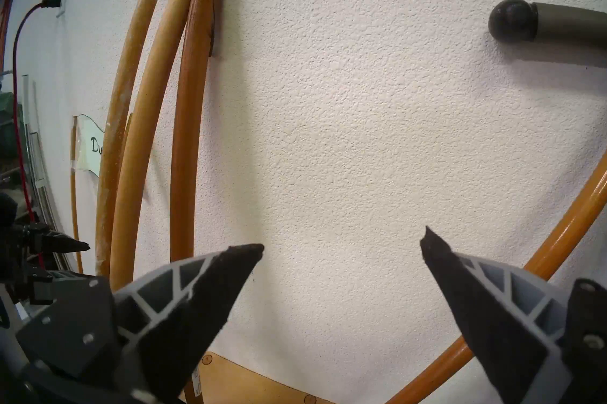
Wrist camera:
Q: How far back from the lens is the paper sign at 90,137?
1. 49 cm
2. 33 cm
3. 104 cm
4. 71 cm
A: 1
